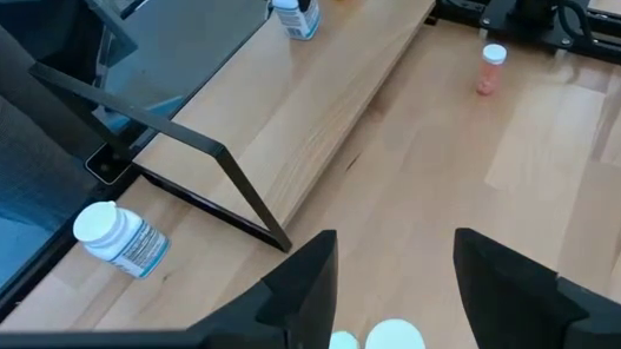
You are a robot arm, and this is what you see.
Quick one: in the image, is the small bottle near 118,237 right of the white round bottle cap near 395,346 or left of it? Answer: left
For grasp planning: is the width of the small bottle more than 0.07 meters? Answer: No.
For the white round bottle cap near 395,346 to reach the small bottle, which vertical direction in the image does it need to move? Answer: up
